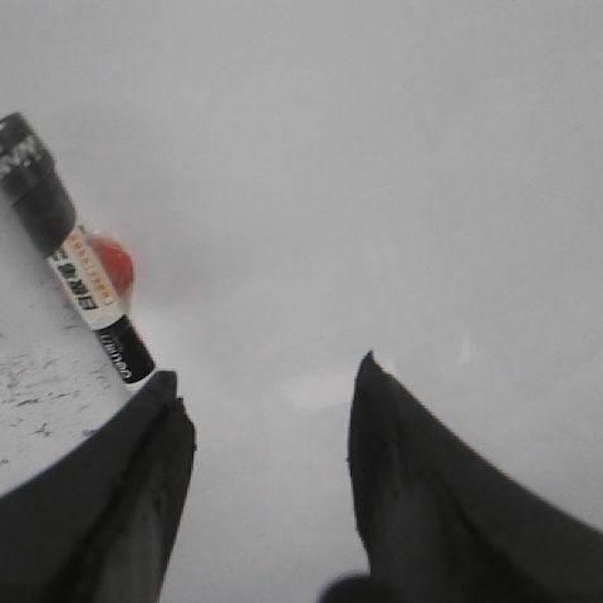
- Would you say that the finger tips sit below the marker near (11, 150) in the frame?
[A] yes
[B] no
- A
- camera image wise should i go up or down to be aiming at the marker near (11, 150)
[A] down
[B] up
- B
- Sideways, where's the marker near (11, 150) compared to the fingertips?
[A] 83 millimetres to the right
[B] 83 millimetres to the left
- B
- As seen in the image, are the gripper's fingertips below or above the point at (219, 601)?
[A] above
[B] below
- A
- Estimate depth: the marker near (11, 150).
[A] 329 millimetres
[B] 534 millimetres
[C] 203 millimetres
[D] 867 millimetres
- C
